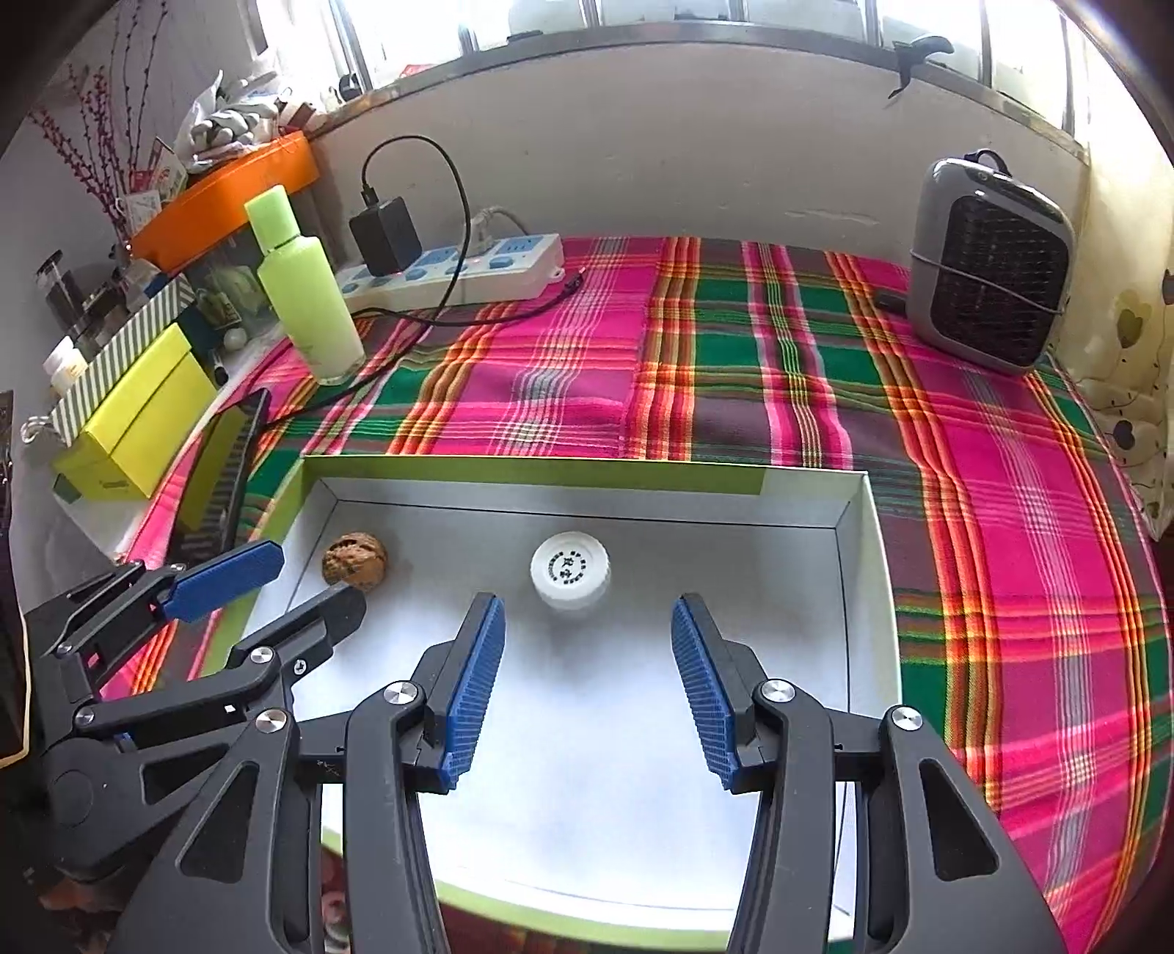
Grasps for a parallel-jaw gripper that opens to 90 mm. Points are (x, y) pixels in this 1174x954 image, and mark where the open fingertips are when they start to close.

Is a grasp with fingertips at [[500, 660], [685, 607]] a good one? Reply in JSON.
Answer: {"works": false, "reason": "slips"}

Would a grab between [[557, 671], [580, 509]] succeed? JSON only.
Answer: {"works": false, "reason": "blocked"}

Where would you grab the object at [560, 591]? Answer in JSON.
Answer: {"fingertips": [[514, 607], [638, 561]]}

